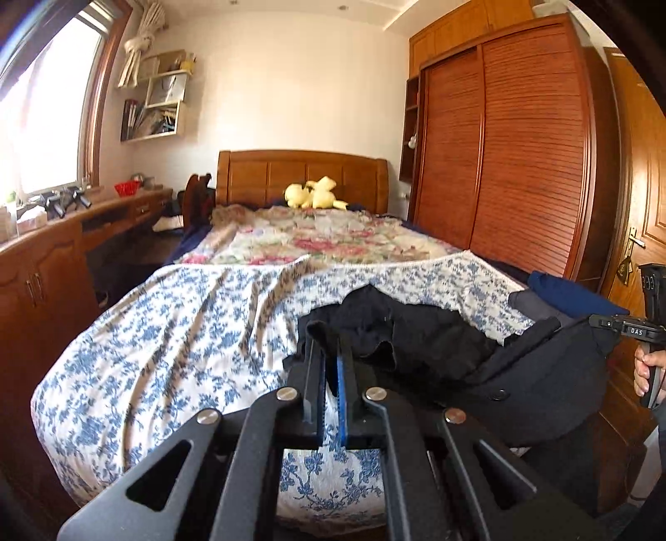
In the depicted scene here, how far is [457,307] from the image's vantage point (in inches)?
28.15

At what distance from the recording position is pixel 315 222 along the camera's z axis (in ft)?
5.510

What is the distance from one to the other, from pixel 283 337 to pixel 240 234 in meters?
0.959

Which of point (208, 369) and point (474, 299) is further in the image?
point (474, 299)

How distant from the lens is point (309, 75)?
5.533 ft

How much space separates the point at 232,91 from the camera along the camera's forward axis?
1.605 metres

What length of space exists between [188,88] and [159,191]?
3.127ft

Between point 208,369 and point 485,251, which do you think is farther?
point 485,251

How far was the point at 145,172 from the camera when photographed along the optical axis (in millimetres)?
1668

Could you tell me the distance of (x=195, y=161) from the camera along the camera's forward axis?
1775mm

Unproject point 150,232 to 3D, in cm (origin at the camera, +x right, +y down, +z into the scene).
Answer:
(-121.0, -29.3, 138.2)

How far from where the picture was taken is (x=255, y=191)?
6.209 feet

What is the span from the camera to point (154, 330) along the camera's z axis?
1.599 feet

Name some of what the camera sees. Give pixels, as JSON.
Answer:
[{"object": "dark garment", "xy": [416, 333]}]

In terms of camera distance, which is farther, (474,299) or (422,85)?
(422,85)

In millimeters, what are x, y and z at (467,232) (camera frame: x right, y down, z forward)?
(806, -262, 1352)

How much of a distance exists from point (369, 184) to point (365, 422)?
223.4 cm

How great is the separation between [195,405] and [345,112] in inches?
90.02
